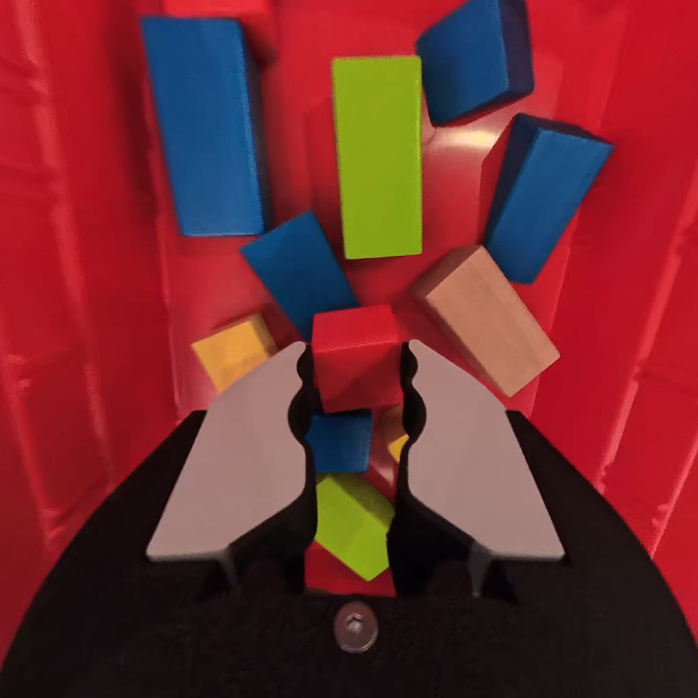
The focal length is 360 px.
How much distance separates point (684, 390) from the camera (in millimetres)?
118

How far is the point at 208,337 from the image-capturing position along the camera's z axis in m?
0.146

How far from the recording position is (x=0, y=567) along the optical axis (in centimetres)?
9.2

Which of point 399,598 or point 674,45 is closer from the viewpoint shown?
point 399,598

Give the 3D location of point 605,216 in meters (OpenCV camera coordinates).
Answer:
(0.107, -0.054, 0.152)

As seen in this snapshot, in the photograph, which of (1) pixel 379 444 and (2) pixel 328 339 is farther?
(1) pixel 379 444

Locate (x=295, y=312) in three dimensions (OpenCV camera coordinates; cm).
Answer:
(-2.2, -1.4, 15.2)

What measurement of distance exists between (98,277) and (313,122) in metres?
0.099

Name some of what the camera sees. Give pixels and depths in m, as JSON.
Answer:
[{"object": "yellow block", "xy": [232, 352], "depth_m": 0.147}, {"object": "long green block", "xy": [377, 154], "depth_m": 0.129}, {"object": "small red block", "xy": [357, 375], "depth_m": 0.132}, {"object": "red bin", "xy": [44, 267], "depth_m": 0.104}, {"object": "tan block", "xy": [486, 319], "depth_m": 0.146}]

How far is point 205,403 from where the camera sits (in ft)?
0.590

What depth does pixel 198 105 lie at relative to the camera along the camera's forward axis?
0.122 meters

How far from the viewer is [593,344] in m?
0.154

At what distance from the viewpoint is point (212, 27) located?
11.7 centimetres

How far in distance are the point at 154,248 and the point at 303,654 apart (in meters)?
0.156

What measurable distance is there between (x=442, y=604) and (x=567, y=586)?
0.022 metres

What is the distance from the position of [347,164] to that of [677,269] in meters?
0.118

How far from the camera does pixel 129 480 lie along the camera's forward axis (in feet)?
0.243
